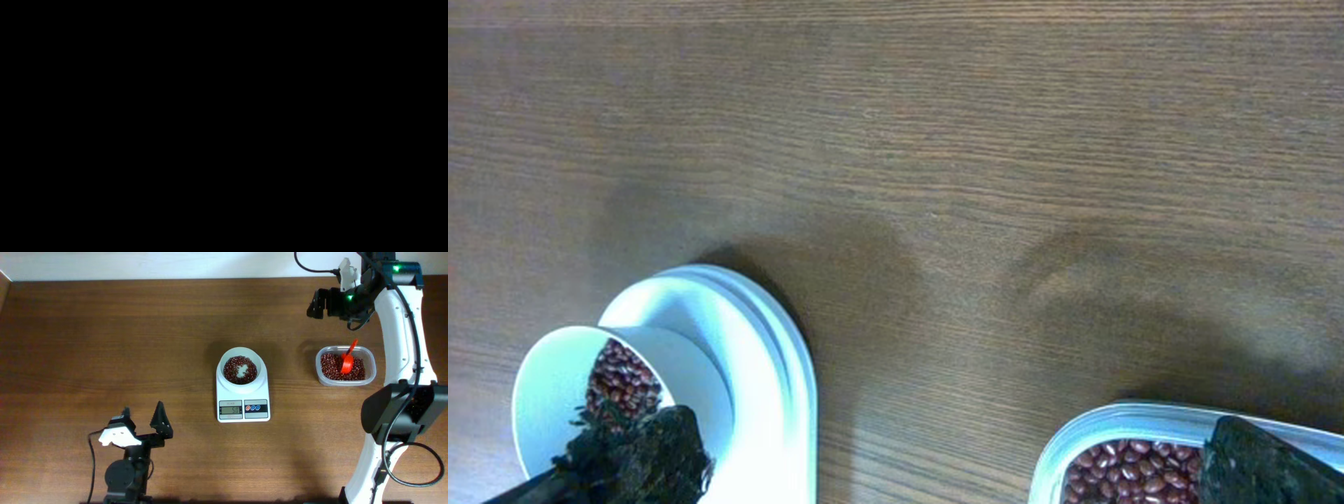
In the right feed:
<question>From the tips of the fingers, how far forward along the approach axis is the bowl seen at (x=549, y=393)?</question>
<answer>15.8 centimetres</answer>
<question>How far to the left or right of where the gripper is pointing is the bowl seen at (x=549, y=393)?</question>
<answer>left: 23.3 centimetres</answer>
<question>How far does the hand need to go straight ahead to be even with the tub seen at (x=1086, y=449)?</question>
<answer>8.4 centimetres</answer>
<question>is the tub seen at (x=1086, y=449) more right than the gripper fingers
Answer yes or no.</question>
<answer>yes</answer>
